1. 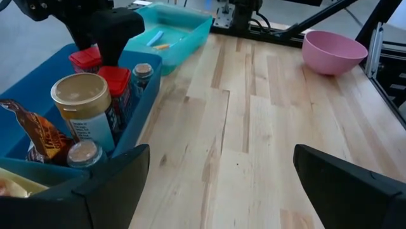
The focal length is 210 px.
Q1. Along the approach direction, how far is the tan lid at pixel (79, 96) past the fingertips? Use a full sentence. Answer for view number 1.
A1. Counting only the direction the gripper points, the tan lid at pixel (79, 96) is ahead of the jaw tips by 5.0 inches.

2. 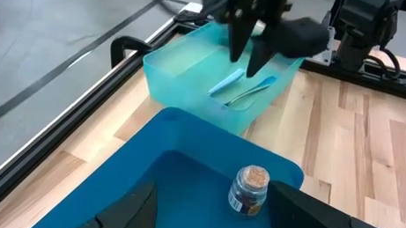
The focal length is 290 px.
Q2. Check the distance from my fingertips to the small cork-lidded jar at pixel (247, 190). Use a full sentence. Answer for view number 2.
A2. The gap from the gripper tips to the small cork-lidded jar at pixel (247, 190) is around 8.2 inches.

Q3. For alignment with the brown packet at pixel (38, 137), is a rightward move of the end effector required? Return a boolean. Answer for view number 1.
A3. False

